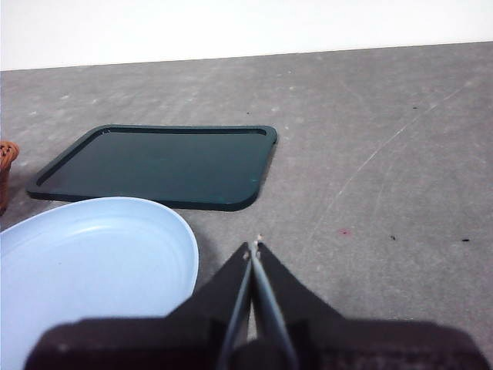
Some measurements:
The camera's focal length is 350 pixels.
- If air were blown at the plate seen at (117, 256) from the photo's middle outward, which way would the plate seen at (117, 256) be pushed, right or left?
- Left.
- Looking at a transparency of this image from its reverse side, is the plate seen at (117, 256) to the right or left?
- Right.
